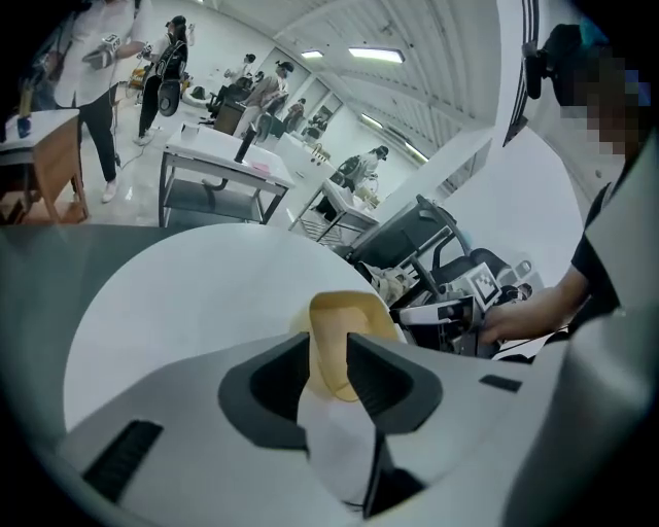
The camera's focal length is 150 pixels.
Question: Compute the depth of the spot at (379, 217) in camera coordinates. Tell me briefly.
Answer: In this image, the depth of the spot at (379, 217) is roughly 177.6 centimetres.

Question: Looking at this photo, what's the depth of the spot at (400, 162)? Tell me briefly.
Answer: Seen from the camera, the spot at (400, 162) lies at a depth of 419.6 centimetres.

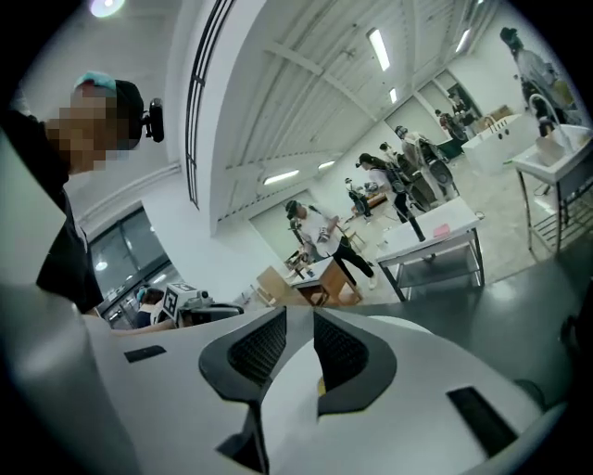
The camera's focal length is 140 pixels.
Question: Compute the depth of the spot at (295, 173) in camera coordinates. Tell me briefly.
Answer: In this image, the depth of the spot at (295, 173) is roughly 346.8 centimetres.

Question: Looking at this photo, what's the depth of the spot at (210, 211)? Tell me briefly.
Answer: Seen from the camera, the spot at (210, 211) lies at a depth of 235.9 centimetres.

